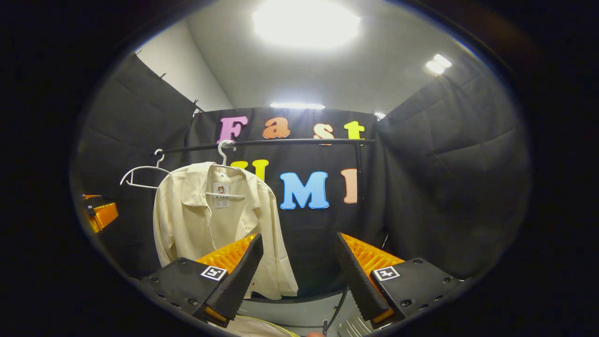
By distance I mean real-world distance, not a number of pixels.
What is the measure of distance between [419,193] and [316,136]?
2.966 ft

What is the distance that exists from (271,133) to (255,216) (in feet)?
2.948

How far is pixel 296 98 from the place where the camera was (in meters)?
2.629

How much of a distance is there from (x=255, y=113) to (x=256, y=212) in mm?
1079

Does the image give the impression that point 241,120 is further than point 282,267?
Yes

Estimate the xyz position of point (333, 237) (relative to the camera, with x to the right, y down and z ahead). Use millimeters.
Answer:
(246, 559, 1009)

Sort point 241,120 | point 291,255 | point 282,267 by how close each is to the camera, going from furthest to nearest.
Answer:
point 241,120, point 291,255, point 282,267

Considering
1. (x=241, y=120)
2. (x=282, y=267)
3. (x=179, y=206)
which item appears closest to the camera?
(x=179, y=206)

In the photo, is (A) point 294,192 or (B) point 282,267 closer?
(B) point 282,267

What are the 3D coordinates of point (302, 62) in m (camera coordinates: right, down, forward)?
(0.022, -1.911, 1.713)

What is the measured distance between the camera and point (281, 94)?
8.191ft

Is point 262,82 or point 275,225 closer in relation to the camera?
point 275,225

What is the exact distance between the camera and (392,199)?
36.60 inches

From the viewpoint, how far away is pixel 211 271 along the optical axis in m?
0.062

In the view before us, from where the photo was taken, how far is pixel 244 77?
197.7cm

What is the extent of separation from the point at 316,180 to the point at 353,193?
302mm

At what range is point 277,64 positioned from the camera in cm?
175.2

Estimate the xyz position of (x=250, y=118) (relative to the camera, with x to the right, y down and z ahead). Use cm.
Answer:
(-43.7, -52.8, 118.1)

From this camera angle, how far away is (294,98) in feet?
8.588

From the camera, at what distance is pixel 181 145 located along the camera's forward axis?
1008 mm

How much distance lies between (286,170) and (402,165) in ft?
2.828

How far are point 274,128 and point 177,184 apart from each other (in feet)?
3.222

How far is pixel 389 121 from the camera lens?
1004mm
